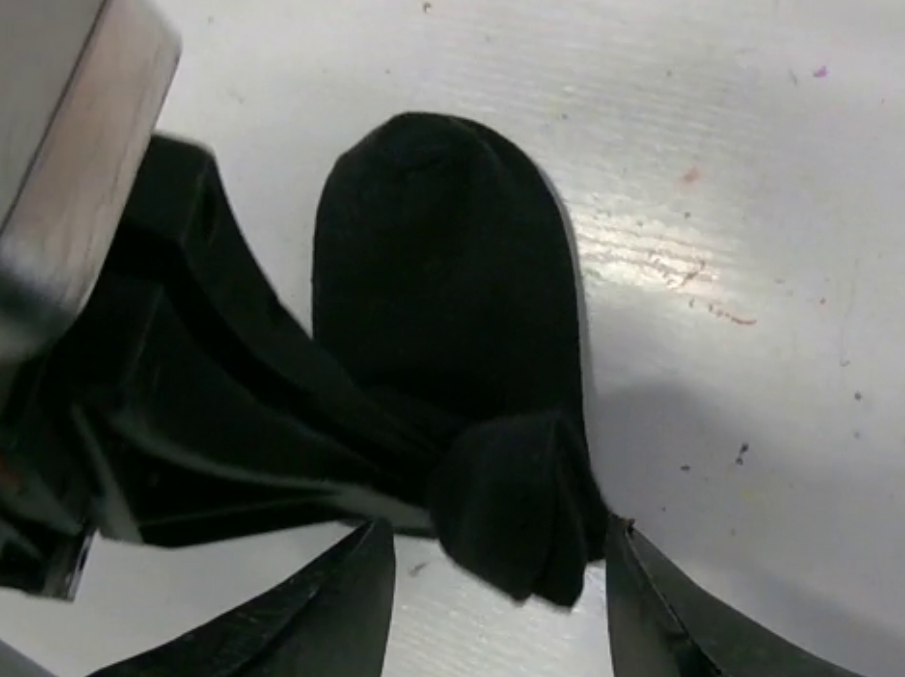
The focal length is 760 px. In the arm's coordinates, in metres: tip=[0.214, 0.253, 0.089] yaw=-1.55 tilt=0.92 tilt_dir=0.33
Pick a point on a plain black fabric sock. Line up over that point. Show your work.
Plain black fabric sock: at (444, 259)
Where the gripper would land: (543, 527)
Gap right in the picture ≈ -0.048 m
Gap up in the picture ≈ 0.074 m
Picture right, in the arm's axes = (cos(yaw), sin(yaw)) = (cos(-1.55), sin(-1.55)) = (0.021, -1.000)
Picture up, in the arm's axes = (-sin(yaw), cos(yaw)) = (1.000, 0.021)
Move = gap right × picture right + gap up × picture up = -0.048 × (0.021, -1.000) + 0.074 × (1.000, 0.021) = (0.073, 0.050) m
New position = tip + move = (0.214, 0.253) + (0.073, 0.050) = (0.287, 0.303) m
Length of the move = √(0.073² + 0.050²) = 0.088 m
Lined up already (within 0.02 m)? 0.088 ≥ 0.02, so no
